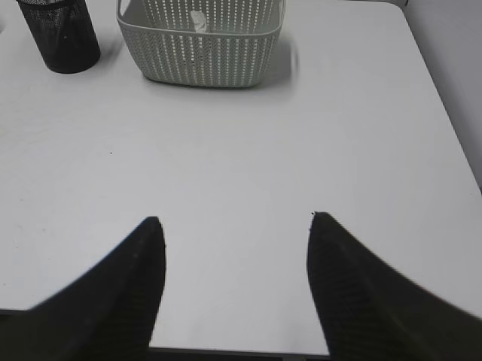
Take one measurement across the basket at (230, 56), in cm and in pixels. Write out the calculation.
Physical size ≈ 18.2 cm
Edges: (126, 43), (276, 43)
Apparent size = 276 - 126 = 150 px
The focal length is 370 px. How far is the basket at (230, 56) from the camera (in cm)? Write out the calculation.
Depth = focal length * physical size / apparent size = 370 * 18.2 / 150 = 44.9 cm
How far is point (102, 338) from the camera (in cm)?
6.7
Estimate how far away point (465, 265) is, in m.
0.352
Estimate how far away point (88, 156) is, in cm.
42.0
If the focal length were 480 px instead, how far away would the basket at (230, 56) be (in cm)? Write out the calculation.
Depth = focal length * physical size / apparent size = 480 * 18.2 / 150 = 58.2 cm
